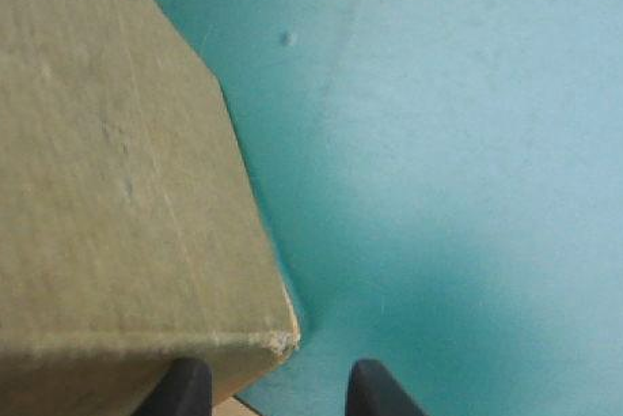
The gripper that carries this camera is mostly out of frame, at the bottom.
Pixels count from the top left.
Prompt: how far is the smooth teal-green cover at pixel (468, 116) away from the gripper tips
Answer in centimeters. Tell me briefly.
Response: Estimated at 14.8 cm.

